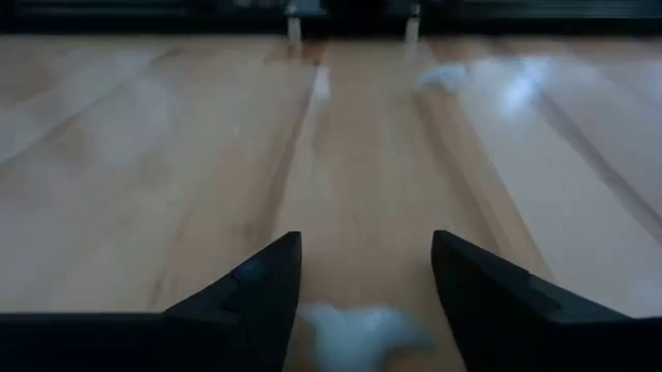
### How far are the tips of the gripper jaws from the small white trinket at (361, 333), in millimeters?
29 millimeters

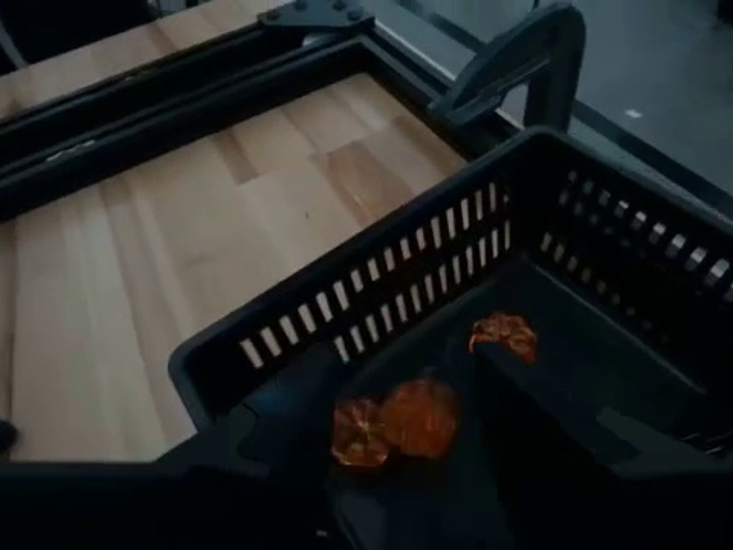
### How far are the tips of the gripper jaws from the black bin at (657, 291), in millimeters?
108 millimeters

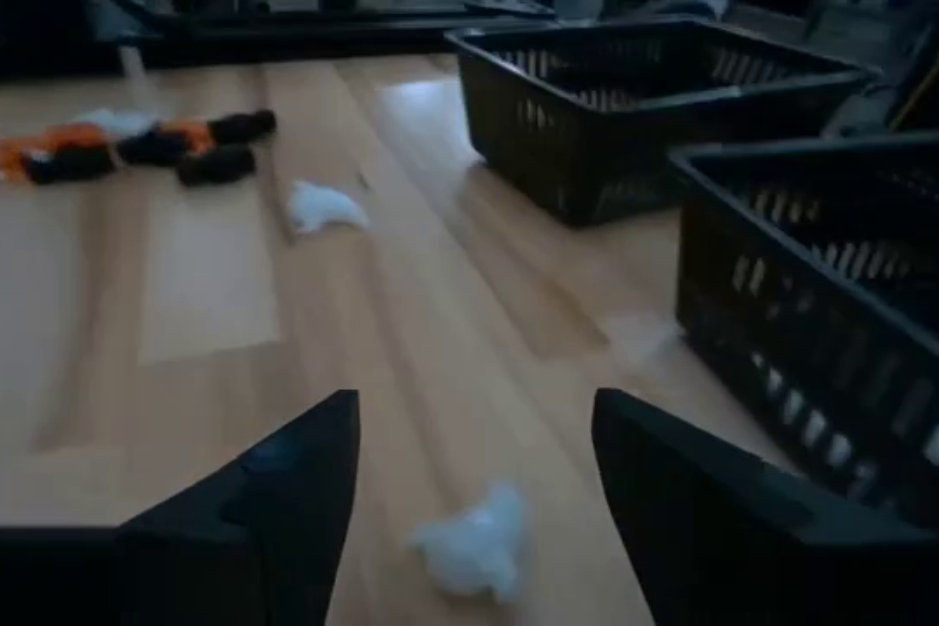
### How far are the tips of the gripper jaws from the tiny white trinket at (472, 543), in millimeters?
32 millimeters

